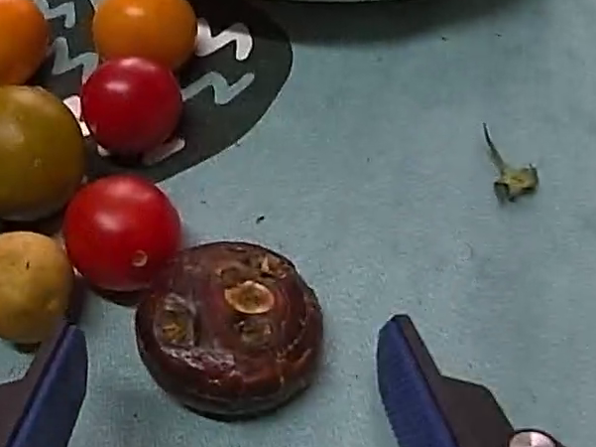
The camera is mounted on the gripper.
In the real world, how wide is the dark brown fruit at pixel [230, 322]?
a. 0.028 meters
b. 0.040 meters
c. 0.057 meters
b.
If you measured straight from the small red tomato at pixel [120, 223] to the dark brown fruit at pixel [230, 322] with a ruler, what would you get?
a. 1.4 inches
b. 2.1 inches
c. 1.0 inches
a.
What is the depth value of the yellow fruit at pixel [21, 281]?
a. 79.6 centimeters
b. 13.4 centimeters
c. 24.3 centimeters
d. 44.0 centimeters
b.
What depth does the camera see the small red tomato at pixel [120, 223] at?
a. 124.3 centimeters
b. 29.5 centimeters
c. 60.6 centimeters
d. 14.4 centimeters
d.
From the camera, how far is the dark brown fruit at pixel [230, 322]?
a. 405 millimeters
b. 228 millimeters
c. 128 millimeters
c.
